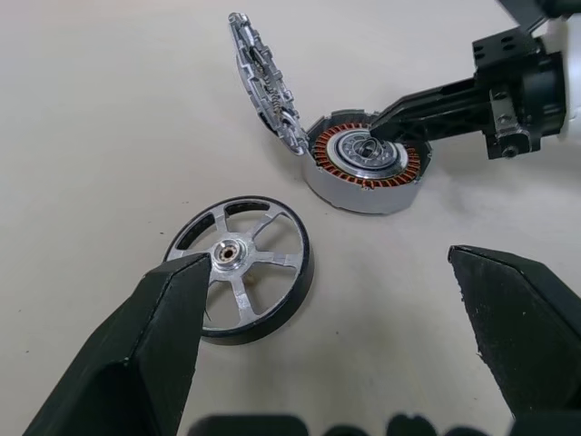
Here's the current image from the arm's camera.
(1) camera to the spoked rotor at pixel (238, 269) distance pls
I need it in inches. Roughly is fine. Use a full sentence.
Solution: The range from the camera to the spoked rotor at pixel (238, 269) is 7 in.
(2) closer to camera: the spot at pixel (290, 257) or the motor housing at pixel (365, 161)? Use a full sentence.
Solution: Measured from the camera, the closer of the spot at pixel (290, 257) and the motor housing at pixel (365, 161) is the spot at pixel (290, 257).
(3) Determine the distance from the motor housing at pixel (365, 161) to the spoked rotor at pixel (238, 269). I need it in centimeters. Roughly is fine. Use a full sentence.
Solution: distance from the motor housing at pixel (365, 161) to the spoked rotor at pixel (238, 269) is roughly 11 cm
